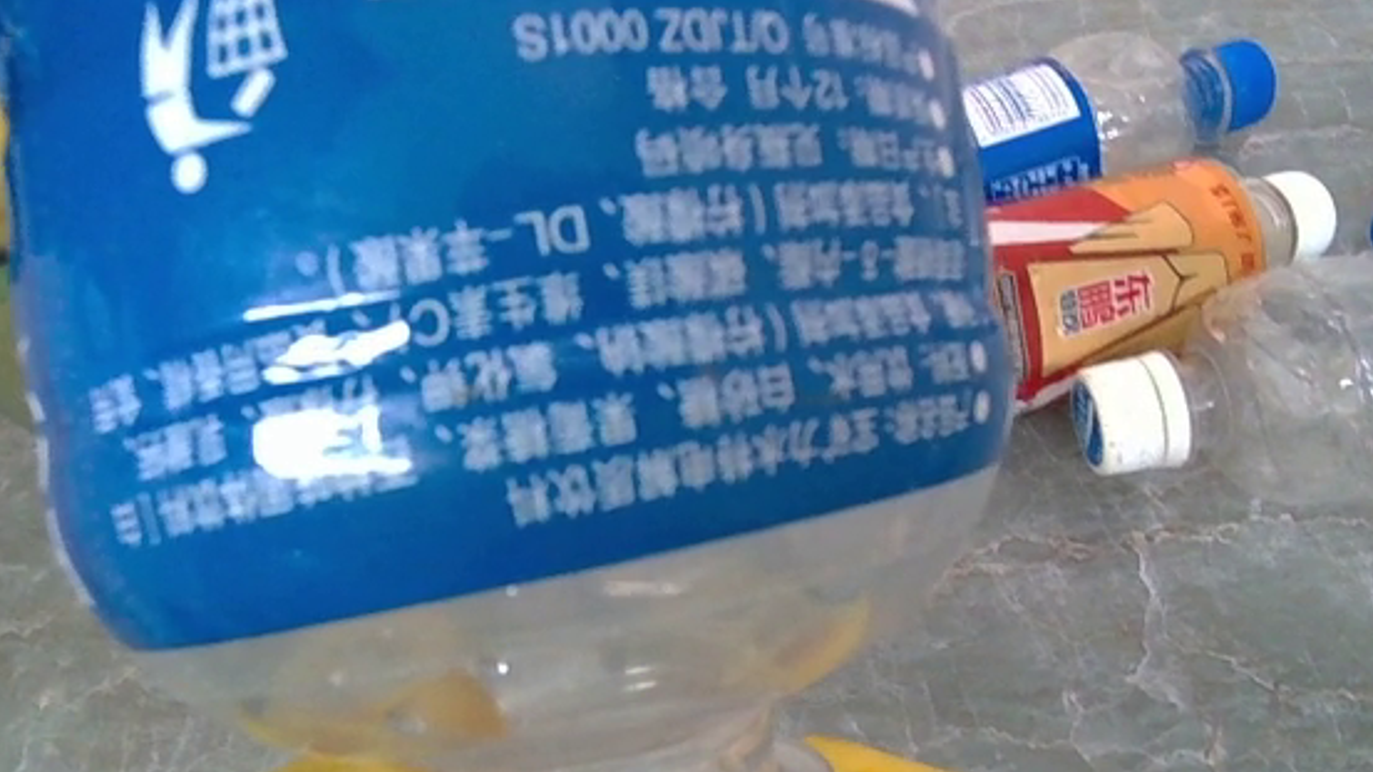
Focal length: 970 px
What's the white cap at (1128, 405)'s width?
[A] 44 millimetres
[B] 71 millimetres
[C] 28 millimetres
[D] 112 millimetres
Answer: C
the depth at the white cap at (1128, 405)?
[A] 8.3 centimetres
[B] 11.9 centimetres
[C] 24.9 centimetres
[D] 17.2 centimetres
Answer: C
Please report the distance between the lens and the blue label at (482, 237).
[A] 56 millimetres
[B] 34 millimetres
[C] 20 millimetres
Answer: A
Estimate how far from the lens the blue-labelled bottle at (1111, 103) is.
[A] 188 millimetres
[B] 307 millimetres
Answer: B
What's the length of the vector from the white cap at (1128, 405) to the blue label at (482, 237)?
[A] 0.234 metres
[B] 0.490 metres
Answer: A
